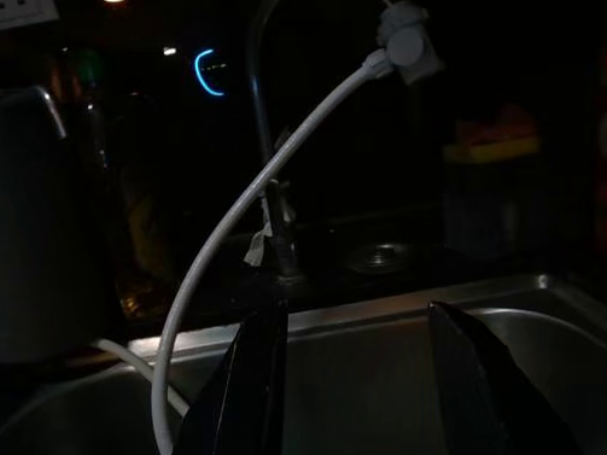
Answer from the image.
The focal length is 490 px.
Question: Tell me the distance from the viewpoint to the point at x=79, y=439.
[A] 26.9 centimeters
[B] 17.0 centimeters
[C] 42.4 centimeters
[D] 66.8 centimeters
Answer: C

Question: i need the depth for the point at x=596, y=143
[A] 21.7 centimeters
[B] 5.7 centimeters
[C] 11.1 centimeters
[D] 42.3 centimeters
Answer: D

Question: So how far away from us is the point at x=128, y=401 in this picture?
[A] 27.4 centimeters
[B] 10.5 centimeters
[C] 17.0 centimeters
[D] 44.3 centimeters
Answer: D

